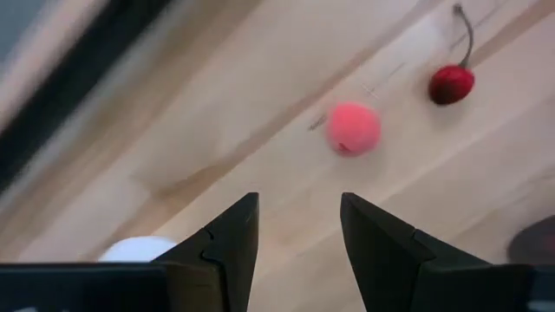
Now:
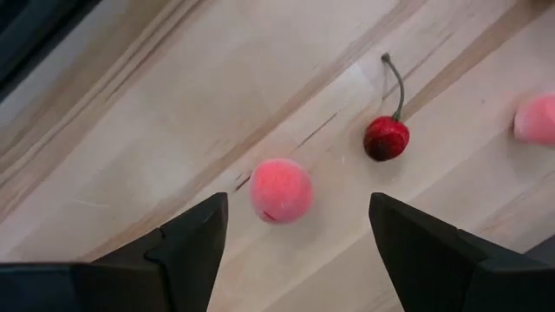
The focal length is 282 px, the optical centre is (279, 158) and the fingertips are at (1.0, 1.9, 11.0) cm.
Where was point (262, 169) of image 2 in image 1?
[338, 109]
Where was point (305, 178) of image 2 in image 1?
[376, 118]
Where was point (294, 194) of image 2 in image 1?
[366, 130]
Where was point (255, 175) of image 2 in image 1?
[332, 114]
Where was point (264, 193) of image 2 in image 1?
[341, 128]
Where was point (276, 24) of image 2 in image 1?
out of view
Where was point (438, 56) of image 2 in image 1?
[512, 4]
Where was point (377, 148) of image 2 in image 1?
[442, 93]
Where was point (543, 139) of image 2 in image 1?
out of view
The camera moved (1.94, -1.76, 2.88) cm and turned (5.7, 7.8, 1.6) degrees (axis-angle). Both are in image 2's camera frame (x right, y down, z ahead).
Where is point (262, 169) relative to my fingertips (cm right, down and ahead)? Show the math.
Same point in image 1: (338, 109)
Lens distortion: small
Without the rotation = (338, 109) rotated by (-5.7, -7.8, -1.6) degrees = (297, 137)
Disparity in x = 297 - 262 = 35 px
Pixels from centre = 297 - 279 = 18 px
Depth = (focal length × move right - pixels from centre × move ahead) / disparity = (282 × 1.94 - 18 × 2.88) / 35 = (547.08 - 51.84) / 35 = 495.24 / 35 = 14.1 cm
Right of the camera = (x - centre x) × depth / focal length = (262 - 279) × 14.1 / 282 = -0.8 cm
Down from the camera = (y - centre y) × depth / focal length = (169 - 158) × 14.1 / 282 = 0.5 cm
Offset = (right, down, depth) - fingertips = (-0.8, 0.5, 14.1) - (1.0, 1.9, 11.0) = (-1.8, -1.4, 3.1) cm
Would the fingertips close on that exact spot? no
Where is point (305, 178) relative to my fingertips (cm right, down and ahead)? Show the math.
Same point in image 1: (376, 118)
Lens distortion: small
Without the rotation = (376, 118) rotated by (-5.7, -7.8, -1.6) degrees = (333, 145)
Disparity in y = 145 - 178 = -33 px
Pixels from centre = 145 - 158 = -13 px
Depth = (focal length × move down - pixels from centre × move ahead) / disparity = (282 × (-1.76) - (-13) × 2.88) / (-33) = (-496.32 - (-37.44)) / (-33) = -458.88 / (-33) = 13.9 cm
Right of the camera = (x - centre x) × depth / focal length = (305 - 279) × 13.9 / 282 = 1.3 cm
Down from the camera = (y - centre y) × depth / focal length = (178 - 158) × 13.9 / 282 = 1.0 cm
Offset = (right, down, depth) - fingertips = (1.3, 1.0, 13.9) - (1.0, 1.9, 11.0) = (0.3, -0.9, 2.9) cm
Would the fingertips close on that exact spot? no
